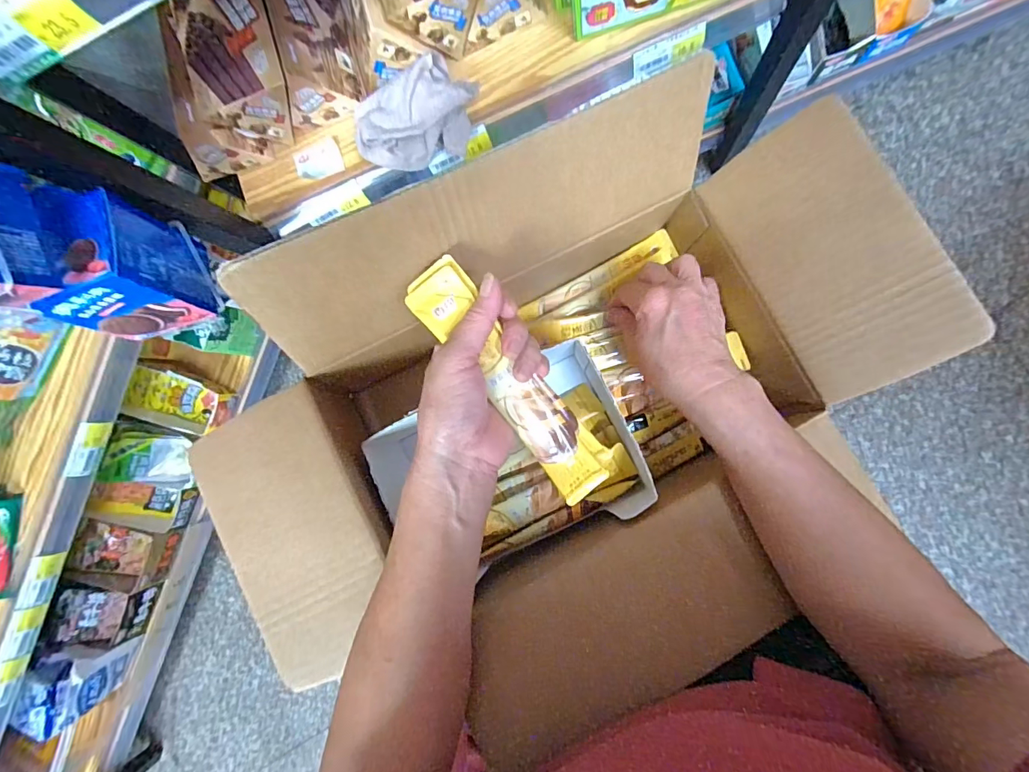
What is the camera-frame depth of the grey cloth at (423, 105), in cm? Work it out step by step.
Edge pixels: (354, 116), (469, 117)
Real span across the view ≈ 12.2 cm
Span in pixels = √((469 − 354)² + (117 − 116)²) = 115 px
Focal length ≈ 460 px
Distance = focal length × real span ÷ span in pixels = 460 × 12.2 ÷ 115 = 48.8 cm
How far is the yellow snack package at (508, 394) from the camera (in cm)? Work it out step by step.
Edge pixels: (422, 273), (598, 487)
Real span across the view ≈ 18.5 cm
Span in pixels = √((598 − 422)² + (487 − 273)²) = 277 px
Distance = focal length × real span ÷ span in pixels = 460 × 18.5 ÷ 277 = 30.7 cm
